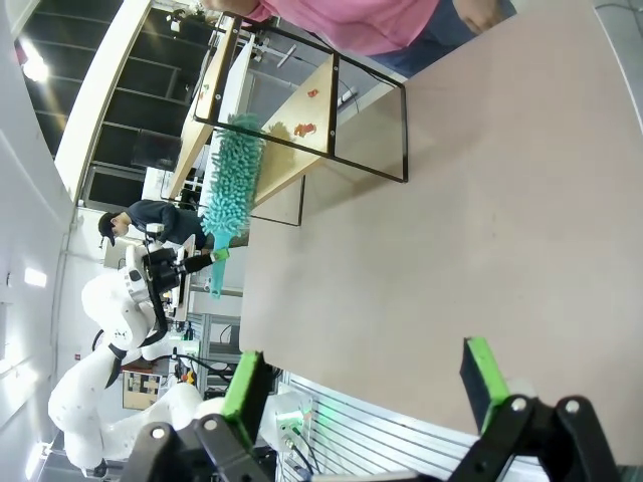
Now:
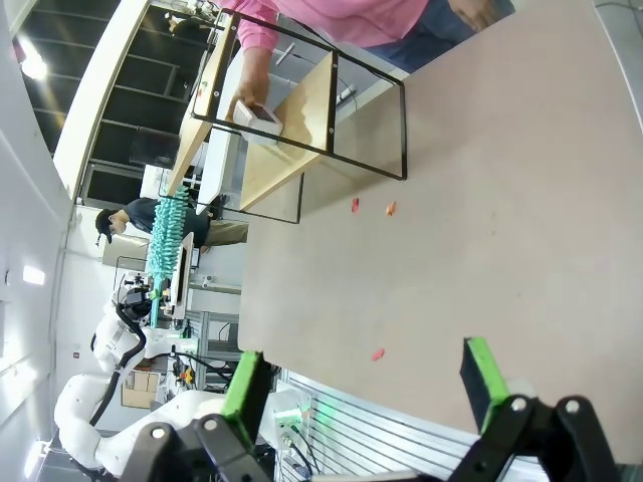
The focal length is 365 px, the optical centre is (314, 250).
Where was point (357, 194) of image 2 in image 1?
[358, 197]
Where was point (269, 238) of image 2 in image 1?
[271, 240]
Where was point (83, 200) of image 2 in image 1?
[85, 202]
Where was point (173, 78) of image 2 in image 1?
[174, 81]
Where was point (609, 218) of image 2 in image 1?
[608, 220]
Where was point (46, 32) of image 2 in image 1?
[48, 34]
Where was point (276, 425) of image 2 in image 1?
[278, 427]
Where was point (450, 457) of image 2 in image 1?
[449, 458]
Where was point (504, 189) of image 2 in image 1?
[504, 191]
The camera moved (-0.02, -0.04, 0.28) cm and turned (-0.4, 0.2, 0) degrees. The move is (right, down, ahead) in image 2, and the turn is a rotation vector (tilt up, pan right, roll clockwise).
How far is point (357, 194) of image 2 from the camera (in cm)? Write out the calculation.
Match in image 1: (358, 197)
Lens distortion: small
Corrected for the turn = (358, 197) rotated by (0.4, -0.2, 0) degrees = (357, 194)
Parallax in x = 357 - 357 = 0 px, too small to triangulate
Depth by eye ~ 76.2 cm
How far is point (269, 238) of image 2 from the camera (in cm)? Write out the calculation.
Match in image 1: (271, 240)
Lens distortion: small
Corrected for the turn = (271, 240) rotated by (0.4, -0.2, 0) degrees = (270, 237)
Parallax in x = 270 - 269 = 1 px, too small to triangulate
Depth by eye ~ 121.3 cm
